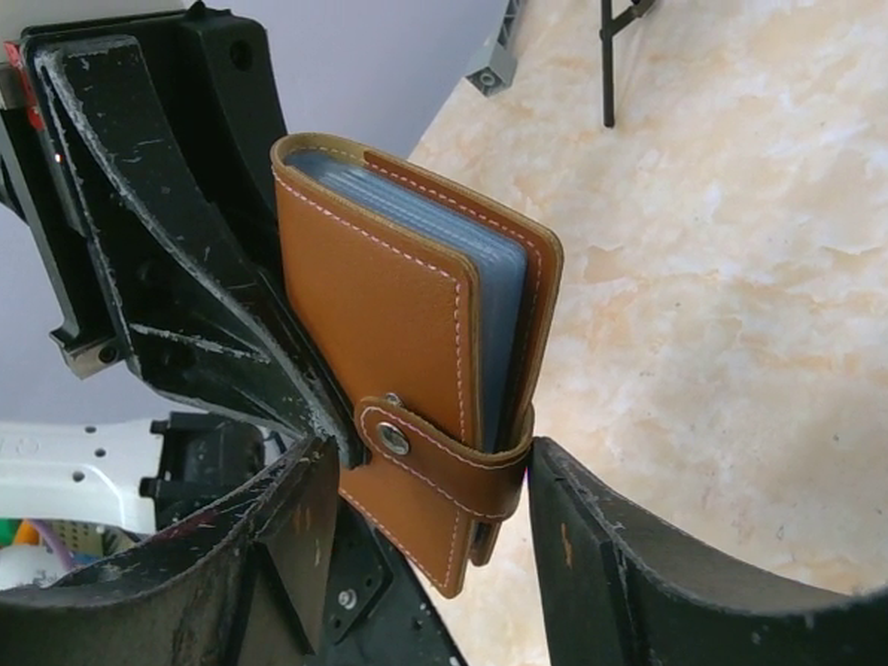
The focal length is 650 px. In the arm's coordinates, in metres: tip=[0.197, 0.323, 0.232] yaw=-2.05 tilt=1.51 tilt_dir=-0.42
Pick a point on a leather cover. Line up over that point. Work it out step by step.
Leather cover: pixel (380, 283)
Where the gripper would land: (426, 450)
Offset right in the image ≈ 0.017 m (measured parallel to the ground, though from here the point appears left of the landing spot)
Offset up in the image ≈ 0.020 m
Image right, in the arm's axes = (cos(yaw), sin(yaw)) = (cos(-2.05), sin(-2.05)) = (-0.461, -0.887)
Image up, in the arm's axes = (-sin(yaw), cos(yaw)) = (0.887, -0.461)
Move = offset right × image right + offset up × image up = 0.017 × (-0.461, -0.887) + 0.020 × (0.887, -0.461) = (0.010, -0.024) m
Goal = tip + move = (0.197, 0.323) + (0.010, -0.024) = (0.207, 0.299) m
Distance to move = √(0.010² + (-0.024)²) = 0.026 m
Lined up before moving (within 0.02 m)? 0.026 ≥ 0.02, so no
